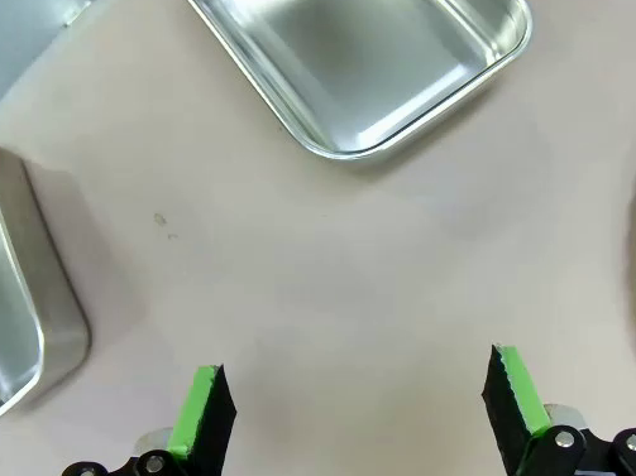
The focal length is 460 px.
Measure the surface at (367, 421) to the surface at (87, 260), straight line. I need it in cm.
19.4 cm
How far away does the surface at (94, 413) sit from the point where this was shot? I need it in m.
0.256 m
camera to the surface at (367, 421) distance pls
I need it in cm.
22.7 cm
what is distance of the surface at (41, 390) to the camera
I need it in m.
0.253 m
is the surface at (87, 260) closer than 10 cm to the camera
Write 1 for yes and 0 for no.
0
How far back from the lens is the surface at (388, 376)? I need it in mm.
228 mm
